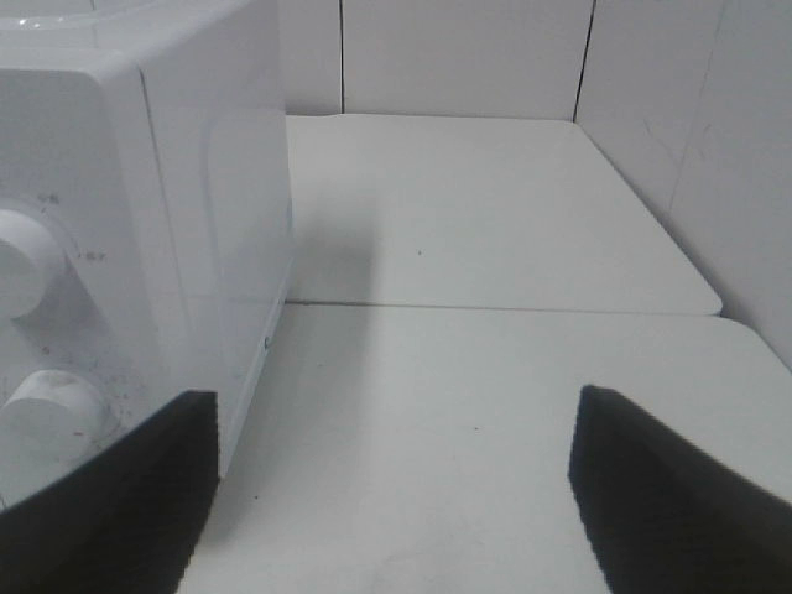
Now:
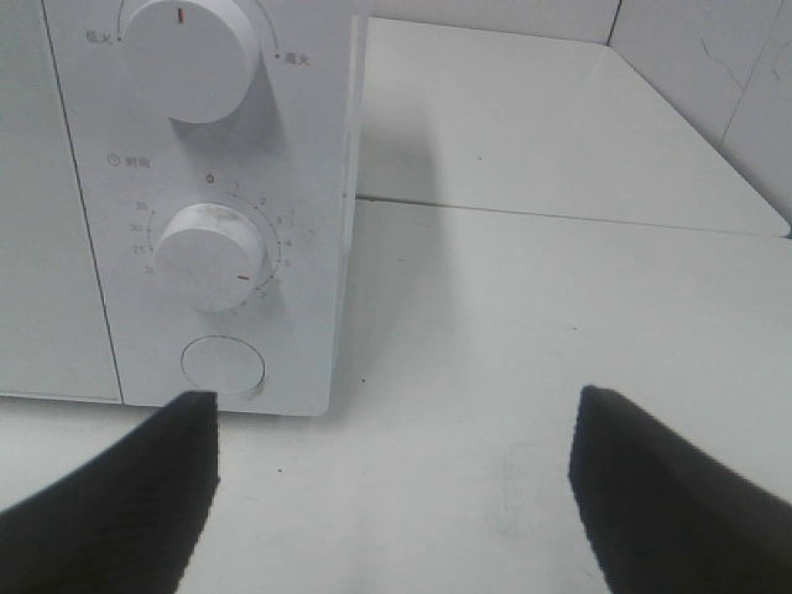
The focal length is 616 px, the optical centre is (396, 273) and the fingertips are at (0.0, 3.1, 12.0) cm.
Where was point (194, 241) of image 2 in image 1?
[27, 408]
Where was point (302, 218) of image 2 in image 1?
[133, 376]
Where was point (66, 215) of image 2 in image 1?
out of view
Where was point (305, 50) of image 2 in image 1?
[101, 248]
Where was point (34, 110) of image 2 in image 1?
out of view
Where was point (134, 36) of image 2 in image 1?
out of view
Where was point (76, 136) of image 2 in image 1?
out of view
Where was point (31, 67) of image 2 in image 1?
out of view
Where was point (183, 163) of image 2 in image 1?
[21, 341]
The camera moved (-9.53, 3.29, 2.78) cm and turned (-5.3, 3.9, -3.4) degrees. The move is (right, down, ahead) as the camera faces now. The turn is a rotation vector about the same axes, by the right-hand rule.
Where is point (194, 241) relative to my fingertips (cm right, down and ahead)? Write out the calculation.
In image 1: (27, 408)
Lens distortion: small
Corrected for the turn = (27, 408) rotated by (5.3, -3.9, 3.4) degrees = (-33, 330)
Parallax in x = -33 - 194 = -227 px
Pixels from centre = -33 - 396 = -429 px
Depth = (focal length * move right - pixels from centre * move ahead) / parallax = (616 * (-9.53) - (-429) * 2.78) / (-227) = (-5870.48 - (-1192.62)) / (-227) = -4677.86 / (-227) = 20.6 cm
Right of the camera = (x - centre x) * depth / focal length = (194 - 396) * 20.6 / 616 = -6.8 cm
Down from the camera = (y - centre y) * depth / focal length = (241 - 273) * 20.6 / 616 = -1.1 cm
Offset = (right, down, depth) - fingertips = (-6.8, -1.1, 20.6) - (0.0, 3.1, 12.0) = (-6.8, -4.2, 8.6) cm
Would closing now pinch that exact spot? no
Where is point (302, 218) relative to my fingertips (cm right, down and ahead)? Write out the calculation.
In image 1: (133, 376)
Lens distortion: small
Corrected for the turn = (133, 376) rotated by (5.3, -3.9, 3.4) degrees = (81, 303)
Parallax in x = 81 - 302 = -221 px
Pixels from centre = 81 - 396 = -315 px
Depth = (focal length * move right - pixels from centre * move ahead) / parallax = (616 * (-9.53) - (-315) * 2.78) / (-221) = (-5870.48 - (-875.7)) / (-221) = -4994.78 / (-221) = 22.6 cm
Right of the camera = (x - centre x) * depth / focal length = (302 - 396) * 22.6 / 616 = -3.4 cm
Down from the camera = (y - centre y) * depth / focal length = (218 - 273) * 22.6 / 616 = -2.0 cm
Offset = (right, down, depth) - fingertips = (-3.4, -2.0, 22.6) - (0.0, 3.1, 12.0) = (-3.4, -5.1, 10.6) cm
Would closing now pinch that exact spot? no
